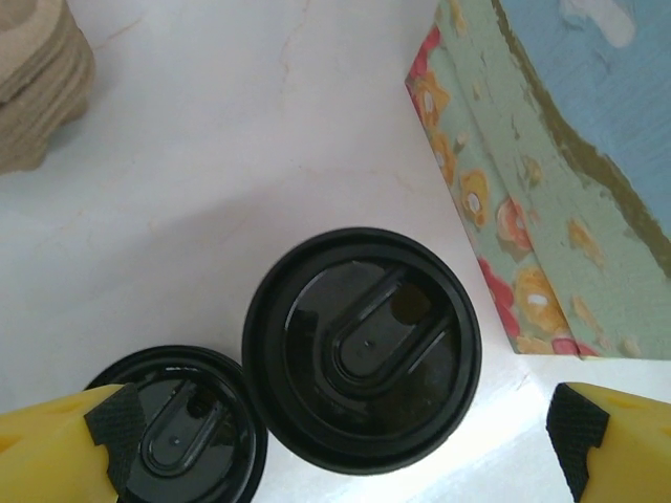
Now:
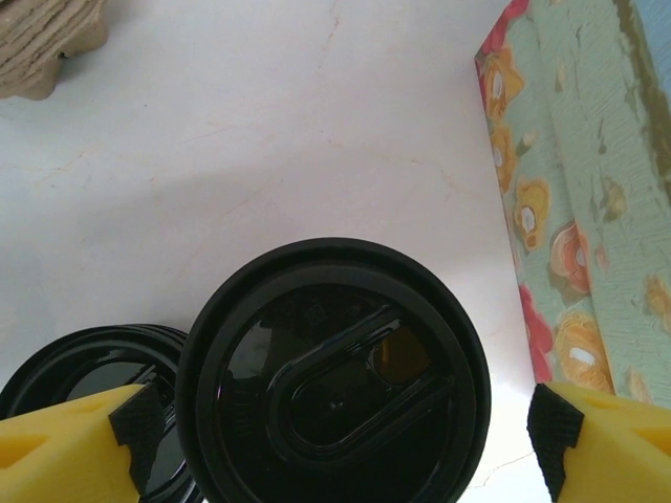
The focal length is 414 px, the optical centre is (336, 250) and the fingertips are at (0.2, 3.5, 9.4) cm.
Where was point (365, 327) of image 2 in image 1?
[379, 287]
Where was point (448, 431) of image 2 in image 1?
[456, 348]
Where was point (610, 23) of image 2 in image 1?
[503, 48]
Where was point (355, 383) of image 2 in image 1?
[383, 327]
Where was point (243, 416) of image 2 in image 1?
[305, 371]
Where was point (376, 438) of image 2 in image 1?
[408, 363]
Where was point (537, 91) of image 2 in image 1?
[461, 102]
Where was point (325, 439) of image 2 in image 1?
[370, 374]
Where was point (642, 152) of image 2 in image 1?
[543, 133]
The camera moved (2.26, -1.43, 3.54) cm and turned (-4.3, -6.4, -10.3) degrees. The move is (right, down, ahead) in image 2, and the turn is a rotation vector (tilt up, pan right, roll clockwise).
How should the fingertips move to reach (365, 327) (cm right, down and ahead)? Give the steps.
Same point in image 1: (379, 287)
Lens distortion: small
Corrected for the turn = (379, 287) rotated by (4.3, 6.4, 10.3) degrees = (421, 268)
Disparity in y = 268 - 327 = -59 px
Pixels from centre = 268 - 250 = 18 px
Depth = (focal length · move down - pixels from centre · move ahead) / disparity = (414 · (-1.43) - 18 · 3.54) / (-59) = (-592.02 - 63.72) / (-59) = -655.74 / (-59) = 11.1 cm
Right of the camera = (x - centre x) · depth / focal length = (365 - 336) · 11.1 / 414 = 0.8 cm
Down from the camera = (y - centre y) · depth / focal length = (327 - 250) · 11.1 / 414 = 2.1 cm
From the fingertips = (right, down, depth) - fingertips = (0.8, 2.1, 11.1) - (0.2, 3.5, 9.4) = (0.6, -1.4, 1.7) cm
Would the fingertips close on that exact spot? no
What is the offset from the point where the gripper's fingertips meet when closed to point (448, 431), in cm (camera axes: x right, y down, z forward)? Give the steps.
Same point in image 1: (456, 348)
Lens distortion: small
Corrected for the turn = (456, 348) rotated by (4.3, 6.4, 10.3) degrees = (488, 343)
Disparity in y = 343 - 431 = -88 px
Pixels from centre = 343 - 250 = 93 px
Depth = (focal length · move down - pixels from centre · move ahead) / disparity = (414 · (-1.43) - 93 · 3.54) / (-88) = (-592.02 - 329.22) / (-88) = -921.24 / (-88) = 10.5 cm
Right of the camera = (x - centre x) · depth / focal length = (448 - 336) · 10.5 / 414 = 2.8 cm
Down from the camera = (y - centre y) · depth / focal length = (431 - 250) · 10.5 / 414 = 4.6 cm
From the fingertips = (right, down, depth) - fingertips = (2.8, 4.6, 10.5) - (0.2, 3.5, 9.4) = (2.6, 1.1, 1.1) cm
Would the fingertips close on that exact spot? maybe
